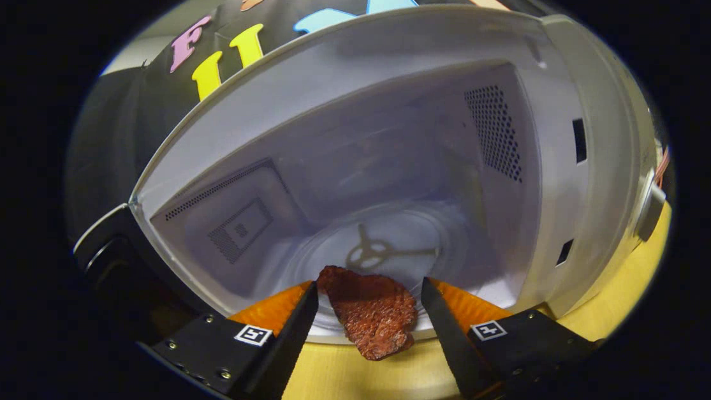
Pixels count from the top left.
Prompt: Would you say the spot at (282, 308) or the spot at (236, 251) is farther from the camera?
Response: spot at (236, 251)

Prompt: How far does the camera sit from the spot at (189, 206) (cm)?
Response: 14.7

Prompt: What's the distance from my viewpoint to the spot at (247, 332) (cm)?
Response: 6.5

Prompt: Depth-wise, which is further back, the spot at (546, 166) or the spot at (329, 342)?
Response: spot at (329, 342)

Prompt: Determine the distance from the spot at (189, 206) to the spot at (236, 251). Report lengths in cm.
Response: 8.5

